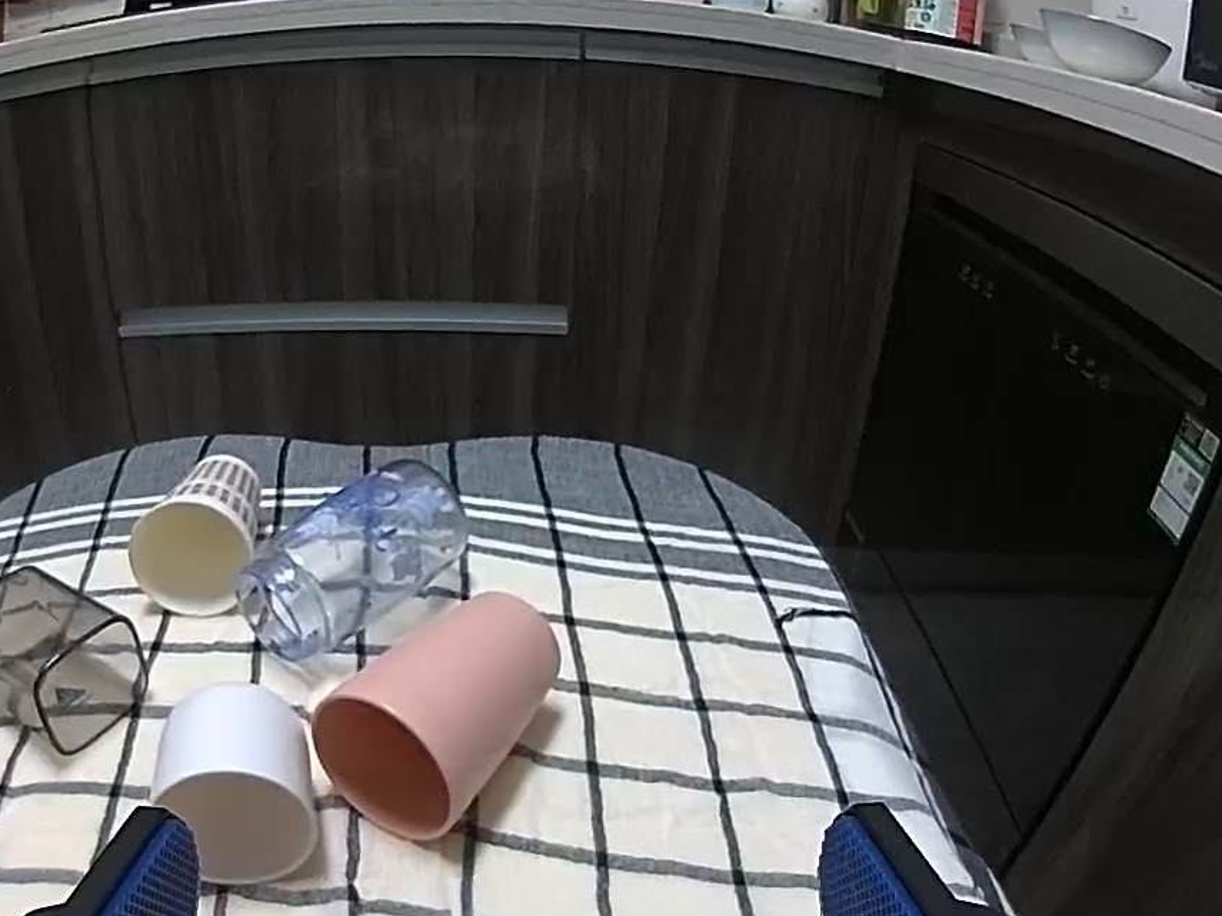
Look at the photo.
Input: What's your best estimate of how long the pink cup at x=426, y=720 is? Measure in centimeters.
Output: 12.1 cm
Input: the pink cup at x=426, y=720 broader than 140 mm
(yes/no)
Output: no
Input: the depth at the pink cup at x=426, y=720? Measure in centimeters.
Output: 33.9 cm
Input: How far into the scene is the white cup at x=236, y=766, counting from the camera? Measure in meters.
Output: 0.317 m
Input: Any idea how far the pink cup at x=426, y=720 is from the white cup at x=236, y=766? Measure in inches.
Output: 3.0 in
